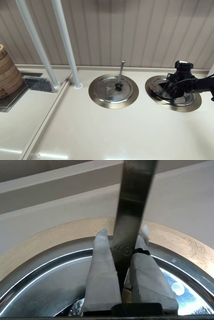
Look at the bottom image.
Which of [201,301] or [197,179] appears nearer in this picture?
[201,301]

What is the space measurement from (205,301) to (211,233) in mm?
70

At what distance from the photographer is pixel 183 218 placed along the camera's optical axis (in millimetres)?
157

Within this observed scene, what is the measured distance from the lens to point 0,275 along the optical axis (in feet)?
0.417

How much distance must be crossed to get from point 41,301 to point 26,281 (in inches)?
0.89

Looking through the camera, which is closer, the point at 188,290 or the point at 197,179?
the point at 188,290

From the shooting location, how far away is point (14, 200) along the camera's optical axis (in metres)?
0.157

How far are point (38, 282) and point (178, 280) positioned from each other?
5.03 inches

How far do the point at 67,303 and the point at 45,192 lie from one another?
120 millimetres

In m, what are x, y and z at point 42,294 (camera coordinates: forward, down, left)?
(0.129, 0.049, 0.058)

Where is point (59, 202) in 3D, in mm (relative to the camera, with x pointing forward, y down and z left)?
(170, -45, 56)

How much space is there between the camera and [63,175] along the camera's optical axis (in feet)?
0.498

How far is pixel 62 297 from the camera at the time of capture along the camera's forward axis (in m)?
0.127

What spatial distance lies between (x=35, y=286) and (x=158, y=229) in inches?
5.11

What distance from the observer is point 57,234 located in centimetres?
14.5

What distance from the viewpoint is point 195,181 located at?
175 millimetres

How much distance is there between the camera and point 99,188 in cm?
17.7

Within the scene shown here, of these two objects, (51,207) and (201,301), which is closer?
(201,301)

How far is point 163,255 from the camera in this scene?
135 mm

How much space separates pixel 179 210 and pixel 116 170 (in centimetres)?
8.5

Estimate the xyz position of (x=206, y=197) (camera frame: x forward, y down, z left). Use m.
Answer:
(0.167, -0.051, -0.117)
